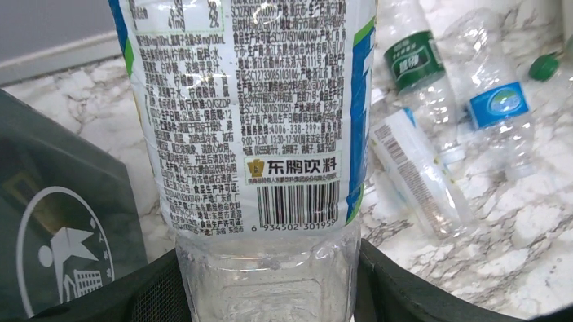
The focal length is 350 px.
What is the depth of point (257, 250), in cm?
9.8
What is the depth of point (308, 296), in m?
0.109
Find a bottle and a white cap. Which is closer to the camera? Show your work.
Bottle: at (405, 40), depth ≈ 43.0 cm
White cap: at (516, 173), depth ≈ 48.2 cm
Compare the depths: 43.0 < 48.2
Closer to the camera: bottle
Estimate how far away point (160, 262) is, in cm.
11.2
